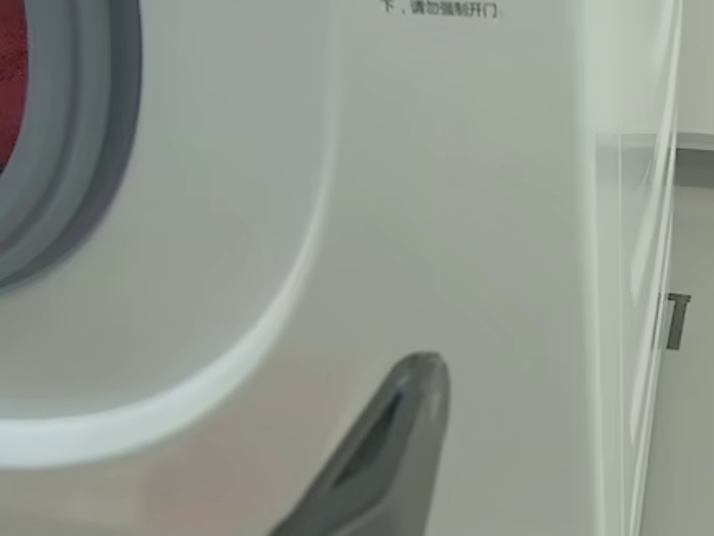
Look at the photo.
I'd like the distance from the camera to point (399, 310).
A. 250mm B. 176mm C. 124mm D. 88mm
A
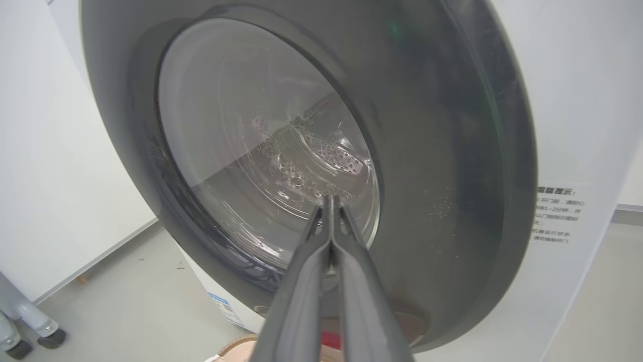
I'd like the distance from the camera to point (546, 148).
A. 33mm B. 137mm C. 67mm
B
